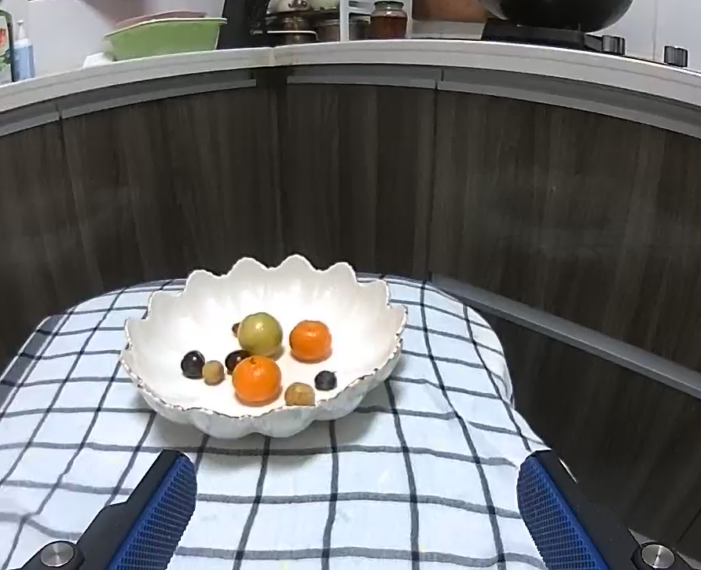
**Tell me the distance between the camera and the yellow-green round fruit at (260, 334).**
0.484 meters.

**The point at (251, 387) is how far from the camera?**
0.428 meters.

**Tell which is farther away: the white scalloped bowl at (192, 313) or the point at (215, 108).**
The point at (215, 108).

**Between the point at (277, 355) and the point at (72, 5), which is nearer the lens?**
The point at (277, 355).

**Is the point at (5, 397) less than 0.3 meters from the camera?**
No.

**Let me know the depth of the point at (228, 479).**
0.362 meters.

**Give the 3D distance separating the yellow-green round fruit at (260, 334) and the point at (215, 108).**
0.545 meters.

